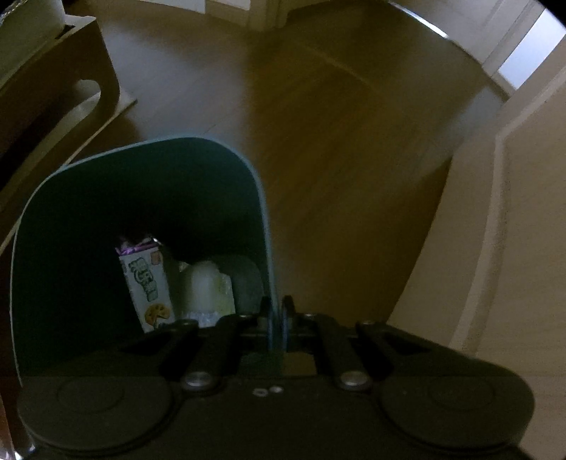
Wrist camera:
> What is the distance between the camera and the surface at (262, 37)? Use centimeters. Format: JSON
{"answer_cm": 53.3}
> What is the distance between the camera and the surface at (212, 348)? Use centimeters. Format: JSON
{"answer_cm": 7.3}
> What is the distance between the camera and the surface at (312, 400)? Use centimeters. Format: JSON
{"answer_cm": 5.0}
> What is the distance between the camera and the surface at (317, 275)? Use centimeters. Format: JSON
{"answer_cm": 39.7}
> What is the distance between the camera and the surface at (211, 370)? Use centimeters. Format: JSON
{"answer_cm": 6.0}
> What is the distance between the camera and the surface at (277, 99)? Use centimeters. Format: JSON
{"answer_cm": 47.4}
